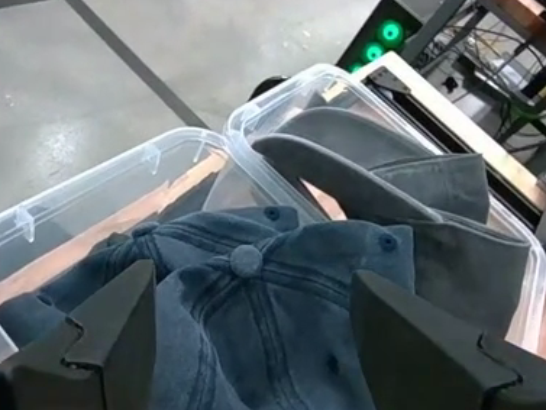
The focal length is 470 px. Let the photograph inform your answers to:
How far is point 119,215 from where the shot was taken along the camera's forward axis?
0.890ft

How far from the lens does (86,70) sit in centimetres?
166.4

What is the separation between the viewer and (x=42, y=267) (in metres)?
0.231

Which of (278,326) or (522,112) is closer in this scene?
(278,326)

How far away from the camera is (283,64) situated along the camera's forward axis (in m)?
2.259

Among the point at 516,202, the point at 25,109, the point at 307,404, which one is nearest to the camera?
the point at 307,404

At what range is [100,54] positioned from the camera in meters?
1.741

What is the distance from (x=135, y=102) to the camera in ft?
5.512

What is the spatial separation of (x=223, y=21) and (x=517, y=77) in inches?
66.80

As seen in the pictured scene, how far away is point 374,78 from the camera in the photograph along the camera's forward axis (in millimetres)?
742

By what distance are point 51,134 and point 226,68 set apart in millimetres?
866

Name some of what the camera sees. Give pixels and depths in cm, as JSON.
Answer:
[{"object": "grey cap", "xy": [407, 207], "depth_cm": 26.5}, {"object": "dark blue cap", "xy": [248, 325], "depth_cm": 23.5}]

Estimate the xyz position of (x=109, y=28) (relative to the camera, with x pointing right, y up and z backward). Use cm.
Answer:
(-66.5, 71.6, -185.7)

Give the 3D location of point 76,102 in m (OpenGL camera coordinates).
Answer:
(-0.675, 0.352, -1.556)

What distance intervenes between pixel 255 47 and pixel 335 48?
546mm

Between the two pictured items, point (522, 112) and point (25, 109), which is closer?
point (25, 109)

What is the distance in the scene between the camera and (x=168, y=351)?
185 mm

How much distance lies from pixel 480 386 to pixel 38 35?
1937 millimetres
